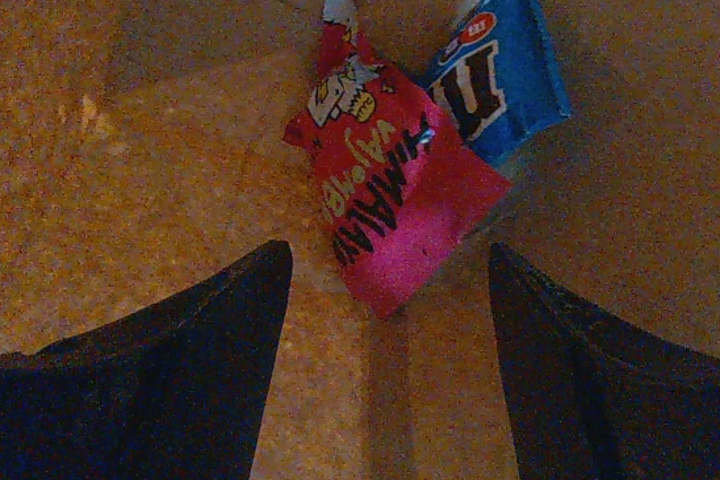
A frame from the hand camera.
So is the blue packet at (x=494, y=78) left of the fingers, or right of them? The answer is right.
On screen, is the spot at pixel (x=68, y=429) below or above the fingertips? In the image, the spot at pixel (x=68, y=429) is below the fingertips.
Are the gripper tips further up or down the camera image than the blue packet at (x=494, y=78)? In the camera image, the gripper tips appear further down.
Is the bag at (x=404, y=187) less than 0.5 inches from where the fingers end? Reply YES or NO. NO.
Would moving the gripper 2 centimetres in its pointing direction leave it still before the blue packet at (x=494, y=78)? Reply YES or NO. YES.
